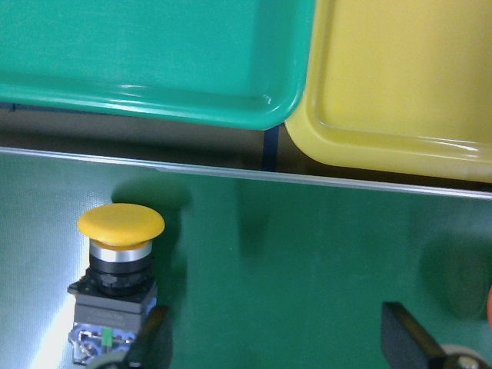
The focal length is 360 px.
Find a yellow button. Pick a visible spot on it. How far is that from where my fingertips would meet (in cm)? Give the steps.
Where the fingertips would meet: at (273, 313), depth: about 16.0 cm
Yellow button: at (115, 224), depth: about 16.8 cm
Forward = object depth - fingertip depth = 16.8 - 16.0 = 0.8 cm
Right of the fingertips: about -7.4 cm
Down from the fingertips: about -3.9 cm
Distance = sqrt(forward^2 + right^2 + down^2) = sqrt(0.8^2 + (-7.4)^2 + (-3.9)^2) = 8.4 cm
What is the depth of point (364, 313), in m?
0.195
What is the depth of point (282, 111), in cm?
21.6
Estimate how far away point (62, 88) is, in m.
0.227
